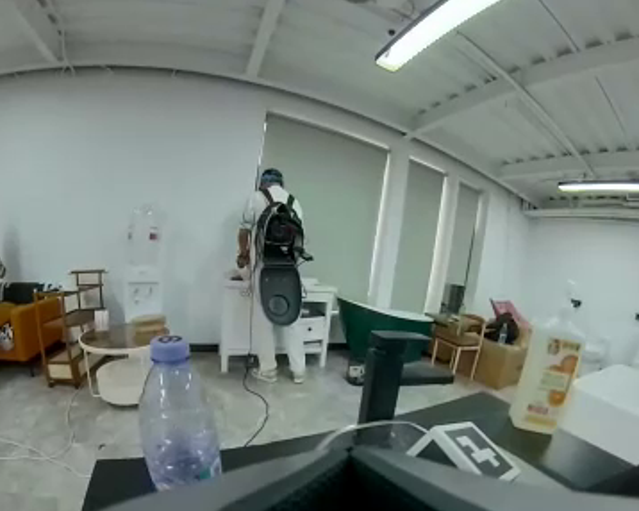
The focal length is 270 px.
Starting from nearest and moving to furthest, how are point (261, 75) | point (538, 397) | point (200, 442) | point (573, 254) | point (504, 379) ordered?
1. point (200, 442)
2. point (538, 397)
3. point (504, 379)
4. point (261, 75)
5. point (573, 254)

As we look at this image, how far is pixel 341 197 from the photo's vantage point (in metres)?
3.161

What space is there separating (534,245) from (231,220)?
16.664ft

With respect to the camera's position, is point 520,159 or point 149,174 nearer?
point 149,174

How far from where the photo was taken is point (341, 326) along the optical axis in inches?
109.54

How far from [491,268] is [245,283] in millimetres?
3880

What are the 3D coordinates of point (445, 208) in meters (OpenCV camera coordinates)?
(1.771, -0.731, 3.669)

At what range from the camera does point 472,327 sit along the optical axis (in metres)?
2.697

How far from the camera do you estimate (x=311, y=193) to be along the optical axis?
3.025m

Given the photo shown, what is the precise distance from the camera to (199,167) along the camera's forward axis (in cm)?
256.0

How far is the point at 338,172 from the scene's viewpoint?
314.5cm

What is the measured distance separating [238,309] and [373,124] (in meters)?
2.688

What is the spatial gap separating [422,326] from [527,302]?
3104mm

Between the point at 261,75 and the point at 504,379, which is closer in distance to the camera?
the point at 504,379

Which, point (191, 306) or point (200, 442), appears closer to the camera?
point (200, 442)

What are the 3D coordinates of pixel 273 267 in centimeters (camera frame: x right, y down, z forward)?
(-33.9, 8.1, 201.7)

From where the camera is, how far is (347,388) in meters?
2.043

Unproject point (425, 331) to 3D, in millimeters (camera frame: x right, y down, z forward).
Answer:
(1192, 823, 2777)

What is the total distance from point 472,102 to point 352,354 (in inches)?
111.73

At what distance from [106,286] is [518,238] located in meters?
5.972

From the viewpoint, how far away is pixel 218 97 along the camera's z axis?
2.598 meters

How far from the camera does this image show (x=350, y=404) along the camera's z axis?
1.786 m

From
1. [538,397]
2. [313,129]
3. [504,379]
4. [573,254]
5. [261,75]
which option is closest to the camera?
[538,397]
